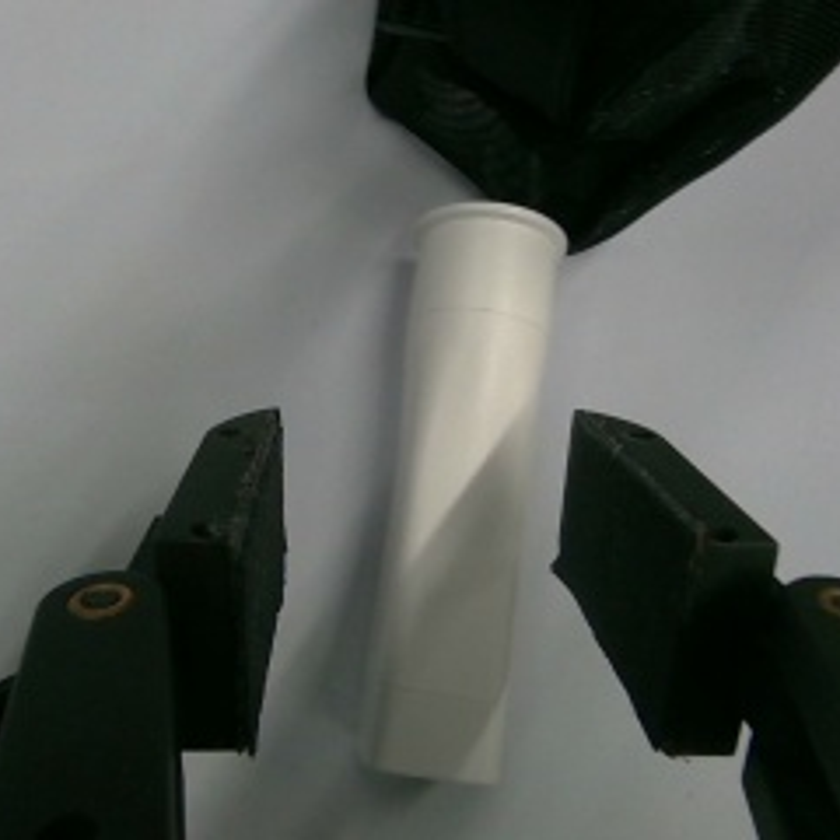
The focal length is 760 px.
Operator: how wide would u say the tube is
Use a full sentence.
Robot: Side to side, the width of the tube is about 2.1 cm.
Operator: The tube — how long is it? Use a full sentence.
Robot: The overall length of the tube works out to 9.2 cm.
